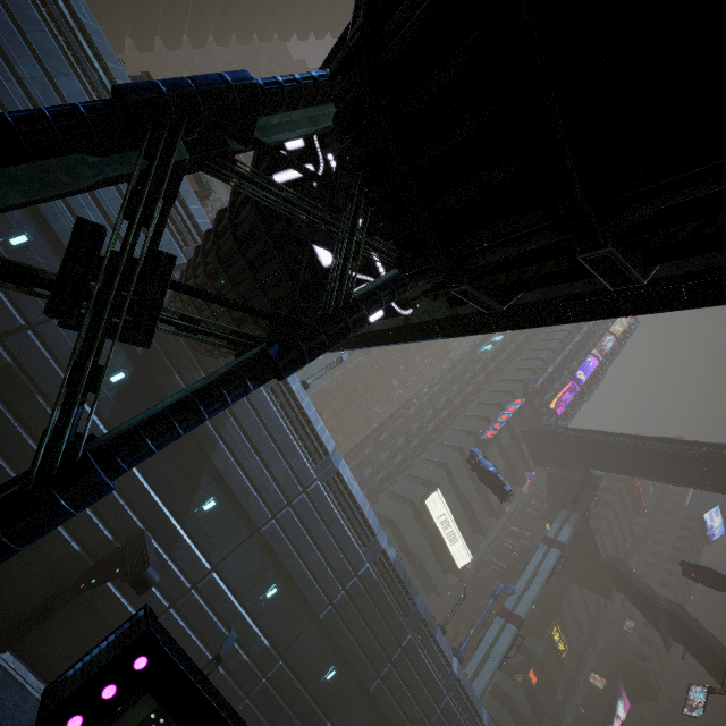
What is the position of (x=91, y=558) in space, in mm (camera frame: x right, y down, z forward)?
(-10238, 7374, 13680)

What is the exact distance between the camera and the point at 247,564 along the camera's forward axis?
666 inches

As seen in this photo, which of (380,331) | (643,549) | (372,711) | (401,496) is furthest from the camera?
(643,549)

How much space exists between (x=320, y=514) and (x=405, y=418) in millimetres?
32876

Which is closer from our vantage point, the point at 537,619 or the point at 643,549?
the point at 537,619

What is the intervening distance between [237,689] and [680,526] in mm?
98684

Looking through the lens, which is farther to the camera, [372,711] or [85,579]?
[372,711]

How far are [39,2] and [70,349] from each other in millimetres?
12982

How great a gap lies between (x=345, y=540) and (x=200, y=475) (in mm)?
8613

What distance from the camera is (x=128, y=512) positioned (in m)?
14.2

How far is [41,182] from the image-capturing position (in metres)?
3.42

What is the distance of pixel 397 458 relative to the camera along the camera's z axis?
138 ft

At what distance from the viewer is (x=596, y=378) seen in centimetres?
6231

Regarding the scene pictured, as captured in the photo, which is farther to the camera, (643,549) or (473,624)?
(643,549)

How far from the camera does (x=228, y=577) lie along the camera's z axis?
16.4 meters

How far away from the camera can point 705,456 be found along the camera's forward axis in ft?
108

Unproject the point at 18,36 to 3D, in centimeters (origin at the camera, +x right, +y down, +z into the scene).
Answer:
(-1223, -1158, 1289)

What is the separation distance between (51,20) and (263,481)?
20.3 meters

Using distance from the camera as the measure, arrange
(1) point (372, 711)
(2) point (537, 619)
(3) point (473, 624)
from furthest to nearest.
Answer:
(2) point (537, 619)
(3) point (473, 624)
(1) point (372, 711)

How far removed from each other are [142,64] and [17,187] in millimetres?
73722

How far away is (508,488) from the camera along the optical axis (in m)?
26.9

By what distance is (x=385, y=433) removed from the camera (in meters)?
48.7

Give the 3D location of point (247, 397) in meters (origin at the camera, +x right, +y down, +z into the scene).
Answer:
(-5.41, 1.62, 17.05)
